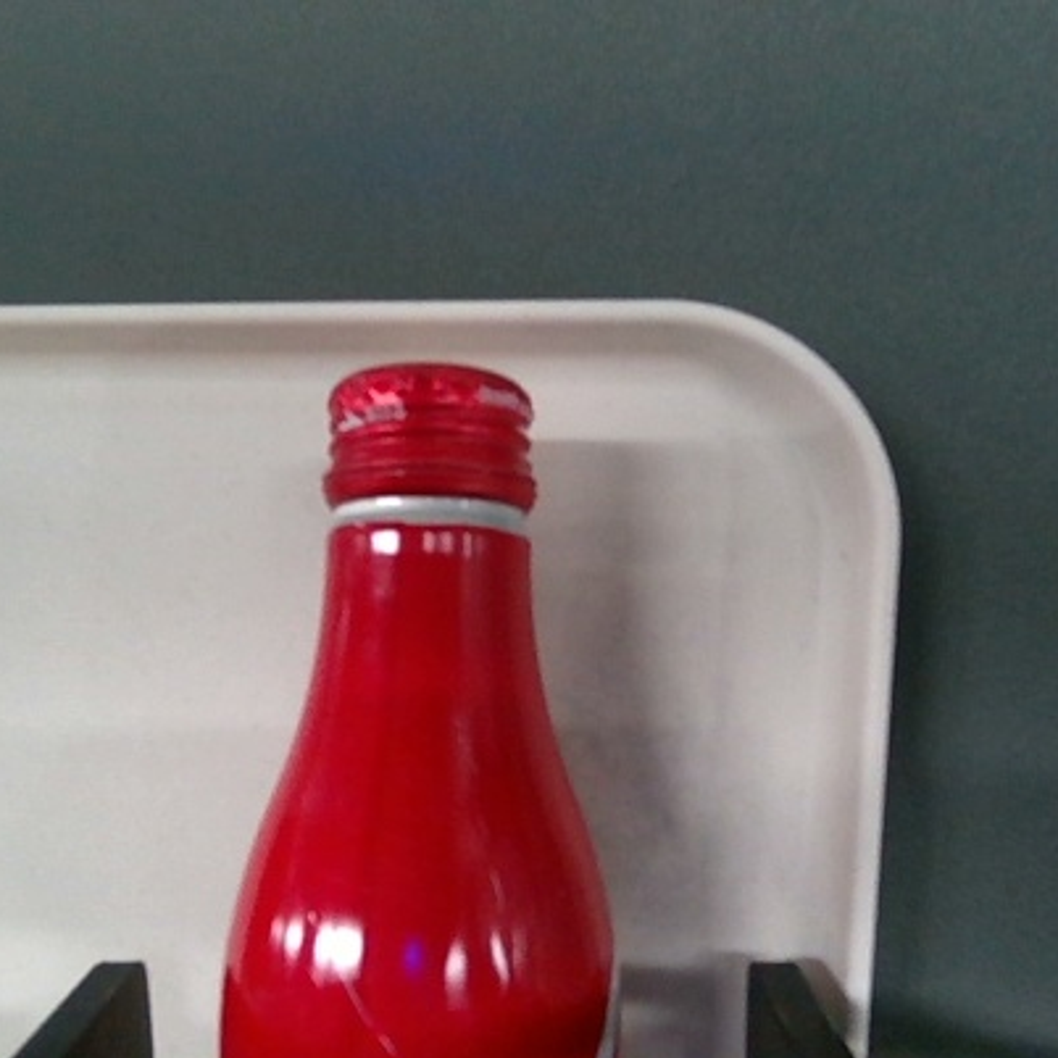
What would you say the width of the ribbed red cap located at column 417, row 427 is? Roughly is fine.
Around 18 mm.
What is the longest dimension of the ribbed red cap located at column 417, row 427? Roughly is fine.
Around 27 mm.
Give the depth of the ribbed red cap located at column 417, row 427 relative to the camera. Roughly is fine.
Around 134 mm.
